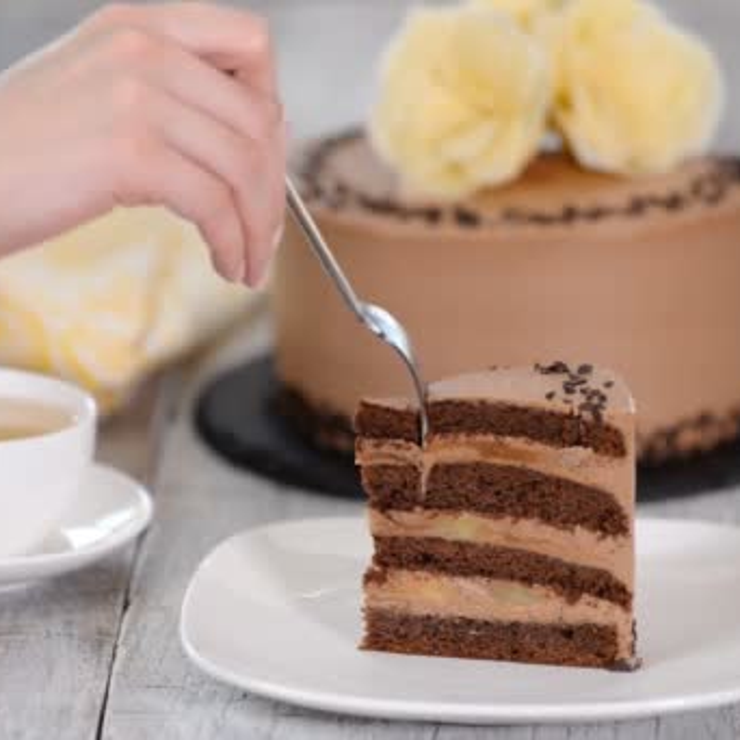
Based on this photo, what's the distance between the chocolate cake at (537, 288) and the slice of chocolate cake at (505, 518)? Roughly is fine. Write numbers in words.
=> sixteen centimetres
At what distance from the camera does the white saucer at (680, 602) appear? Roughly is fine. Write numbers in words.
=> one hundred nine centimetres
From the camera, how far is the slice of chocolate cake at (505, 518)? Roughly is fine. Write numbers in words.
=> one hundred eight centimetres
